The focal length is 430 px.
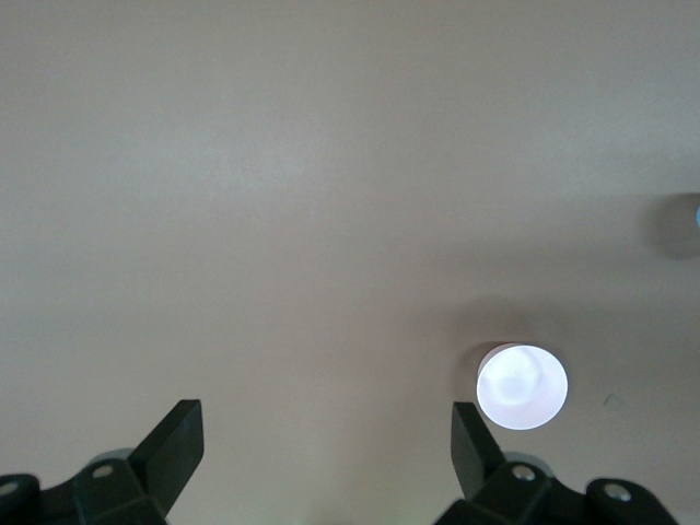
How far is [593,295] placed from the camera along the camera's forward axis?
57.8cm

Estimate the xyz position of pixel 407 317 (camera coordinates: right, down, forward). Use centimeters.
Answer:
(7.6, 7.1, 59.9)

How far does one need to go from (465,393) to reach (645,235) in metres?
0.324

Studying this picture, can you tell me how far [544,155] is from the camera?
55.2 centimetres

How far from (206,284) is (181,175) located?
0.157 metres

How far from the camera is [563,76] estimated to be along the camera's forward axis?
535 mm

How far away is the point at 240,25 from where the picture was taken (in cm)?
54.9

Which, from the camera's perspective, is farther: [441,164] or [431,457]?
[431,457]

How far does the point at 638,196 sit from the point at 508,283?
20.1 cm

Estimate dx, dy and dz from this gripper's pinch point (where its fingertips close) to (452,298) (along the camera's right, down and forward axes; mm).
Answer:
(148, -19, 426)

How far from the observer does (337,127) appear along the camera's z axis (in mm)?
562

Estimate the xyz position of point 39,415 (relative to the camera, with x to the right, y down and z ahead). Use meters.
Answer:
(-0.492, 0.232, 0.659)

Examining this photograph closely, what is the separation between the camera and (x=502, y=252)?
57.6cm

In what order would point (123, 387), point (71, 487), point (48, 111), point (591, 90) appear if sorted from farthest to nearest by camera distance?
point (123, 387), point (48, 111), point (591, 90), point (71, 487)

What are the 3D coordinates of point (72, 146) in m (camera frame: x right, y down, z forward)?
(-0.393, -0.170, 0.588)

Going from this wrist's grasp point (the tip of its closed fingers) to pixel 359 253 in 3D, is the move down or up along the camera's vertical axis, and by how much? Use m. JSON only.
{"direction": "up", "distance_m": 0.082}

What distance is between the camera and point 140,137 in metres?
0.581

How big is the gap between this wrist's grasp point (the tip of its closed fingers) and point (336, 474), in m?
0.542

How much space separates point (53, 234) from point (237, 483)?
0.466 m

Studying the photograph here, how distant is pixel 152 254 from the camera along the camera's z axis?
60.6 cm

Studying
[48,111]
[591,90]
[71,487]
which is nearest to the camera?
[71,487]

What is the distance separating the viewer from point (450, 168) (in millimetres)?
562

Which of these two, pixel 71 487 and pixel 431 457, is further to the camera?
pixel 431 457

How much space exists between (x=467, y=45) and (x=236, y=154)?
1.093 feet

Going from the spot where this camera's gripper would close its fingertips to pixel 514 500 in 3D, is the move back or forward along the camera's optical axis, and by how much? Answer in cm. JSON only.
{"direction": "back", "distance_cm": 7.0}

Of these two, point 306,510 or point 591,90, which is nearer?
point 591,90

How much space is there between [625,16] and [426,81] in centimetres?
25.3
